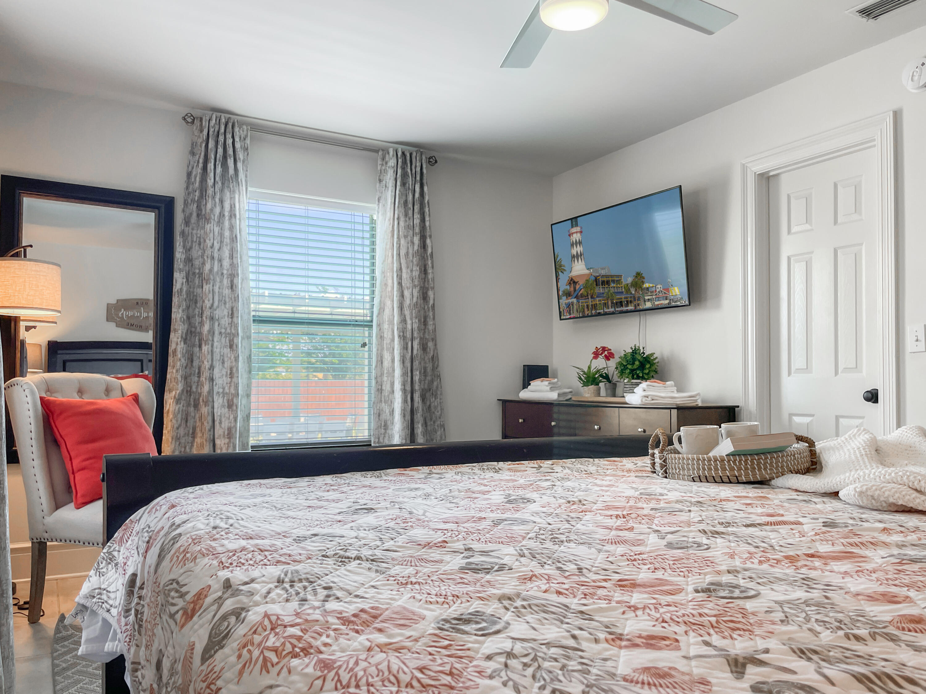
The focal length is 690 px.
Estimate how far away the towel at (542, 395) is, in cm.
457.0
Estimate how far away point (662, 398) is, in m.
3.670
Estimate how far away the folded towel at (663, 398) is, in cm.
370.1
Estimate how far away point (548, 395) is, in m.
4.530
